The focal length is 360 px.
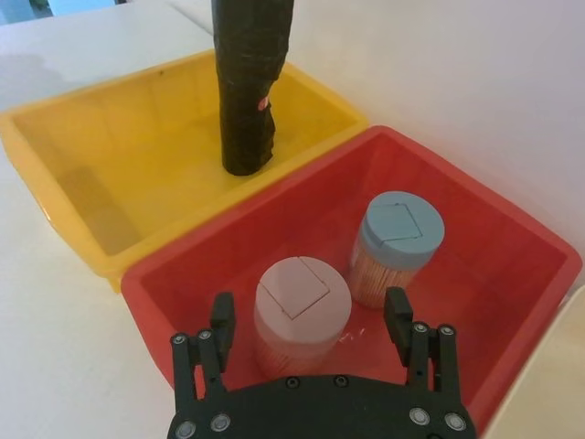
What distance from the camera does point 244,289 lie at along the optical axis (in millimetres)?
279

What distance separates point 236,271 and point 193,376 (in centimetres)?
14.7

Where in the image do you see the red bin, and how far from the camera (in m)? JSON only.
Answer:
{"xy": [512, 248], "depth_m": 0.275}

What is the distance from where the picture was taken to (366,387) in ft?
0.356

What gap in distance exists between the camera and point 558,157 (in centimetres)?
27.1

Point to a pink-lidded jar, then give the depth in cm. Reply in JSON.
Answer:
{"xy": [296, 293], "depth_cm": 18.8}

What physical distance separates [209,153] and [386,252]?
0.750 ft

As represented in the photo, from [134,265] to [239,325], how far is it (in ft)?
0.288

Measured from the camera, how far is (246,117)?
0.296 m

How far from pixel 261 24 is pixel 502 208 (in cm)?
21.8

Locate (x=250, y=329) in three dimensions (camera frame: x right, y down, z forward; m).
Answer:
(-0.031, 0.080, 0.260)

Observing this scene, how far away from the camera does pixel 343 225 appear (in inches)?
12.92

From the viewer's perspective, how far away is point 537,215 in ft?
0.980

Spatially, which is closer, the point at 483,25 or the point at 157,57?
the point at 483,25

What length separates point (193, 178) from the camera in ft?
1.151

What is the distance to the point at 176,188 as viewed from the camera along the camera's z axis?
0.341 meters

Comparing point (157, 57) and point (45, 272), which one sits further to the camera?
point (157, 57)

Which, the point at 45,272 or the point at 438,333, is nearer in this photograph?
the point at 438,333

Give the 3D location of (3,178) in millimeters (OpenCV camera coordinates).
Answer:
(-268, -38, 328)
